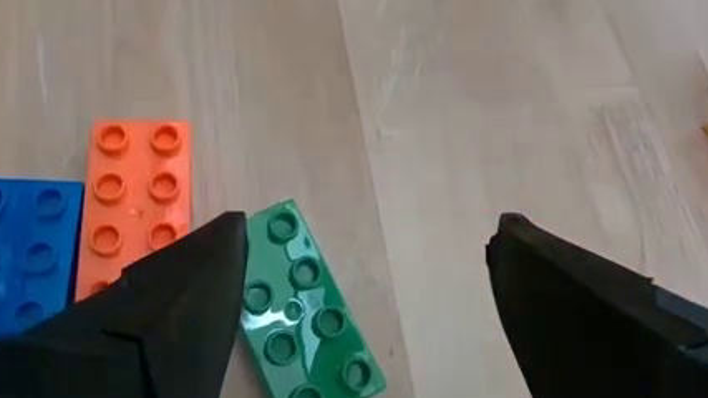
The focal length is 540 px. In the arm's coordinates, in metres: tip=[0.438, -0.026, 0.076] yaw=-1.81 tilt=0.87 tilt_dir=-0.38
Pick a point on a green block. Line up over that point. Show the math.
Green block: pixel (322, 375)
Where the gripper would land: (322, 297)
Offset right in the image: about 0.000 m
Offset up in the image: about -0.022 m
Image right, in the arm's axes = (cos(yaw), sin(yaw)) = (cos(-1.81), sin(-1.81)) = (-0.237, -0.972)
Image up, in the arm's axes = (-sin(yaw), cos(yaw)) = (0.972, -0.237)
Move = offset right * image right + offset up * image up = 0.000 * (-0.237, -0.972) + (-0.022) * (0.972, -0.237) = (-0.021, 0.005) m
Goal = tip + move = (0.438, -0.026) + (-0.021, 0.005) = (0.417, -0.021) m
Distance to move = sqrt((-0.021)^2 + 0.005^2) = 0.022 m
Lined up before the move (within 0.02 m)? 0.022 >= 0.02, so no
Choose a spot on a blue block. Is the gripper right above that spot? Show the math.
Blue block: pixel (12, 266)
Where the gripper would land: (322, 297)
Offset right in the image: about -0.089 m
Offset up in the image: about 0.004 m
Image right, in the arm's axes = (cos(yaw), sin(yaw)) = (cos(-1.81), sin(-1.81)) = (-0.237, -0.972)
Image up, in the arm's axes = (-sin(yaw), cos(yaw)) = (0.972, -0.237)
Move = offset right * image right + offset up * image up = -0.089 * (-0.237, -0.972) + 0.004 * (0.972, -0.237) = (0.025, 0.086) m
Goal = tip + move = (0.438, -0.026) + (0.025, 0.086) = (0.463, 0.060) m
Distance to move = sqrt(0.025^2 + 0.086^2) = 0.090 m
Lined up (within 0.02 m)? 0.090 >= 0.02, so no
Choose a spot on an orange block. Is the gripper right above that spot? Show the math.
Orange block: pixel (138, 188)
Where the gripper would land: (322, 297)
Offset right in the image: about -0.059 m
Offset up in the image: about 0.030 m
Image right, in the arm's axes = (cos(yaw), sin(yaw)) = (cos(-1.81), sin(-1.81)) = (-0.237, -0.972)
Image up, in the arm's axes = (-sin(yaw), cos(yaw)) = (0.972, -0.237)
Move = offset right * image right + offset up * image up = -0.059 * (-0.237, -0.972) + 0.030 * (0.972, -0.237) = (0.043, 0.050) m
Goal = tip + move = (0.438, -0.026) + (0.043, 0.050) = (0.481, 0.024) m
Distance to move = sqrt(0.043^2 + 0.050^2) = 0.066 m
Lined up (within 0.02 m)? 0.066 >= 0.02, so no
